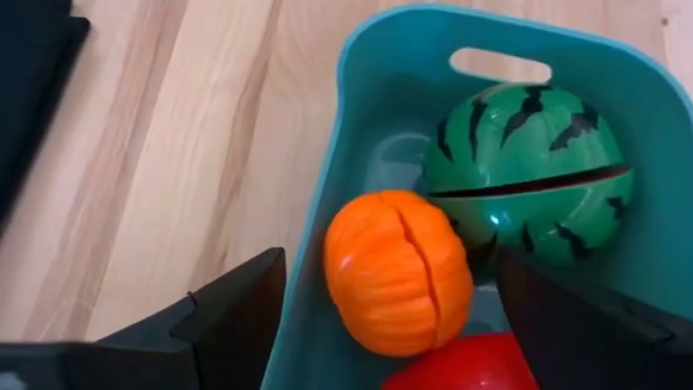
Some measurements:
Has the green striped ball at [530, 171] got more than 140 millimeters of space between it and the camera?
No.
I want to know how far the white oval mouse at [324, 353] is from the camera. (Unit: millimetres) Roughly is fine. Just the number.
No white oval mouse in this image.
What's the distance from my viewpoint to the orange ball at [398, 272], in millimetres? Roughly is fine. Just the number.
104
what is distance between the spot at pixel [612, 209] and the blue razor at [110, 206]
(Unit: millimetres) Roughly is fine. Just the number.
Can't see any blue razor.
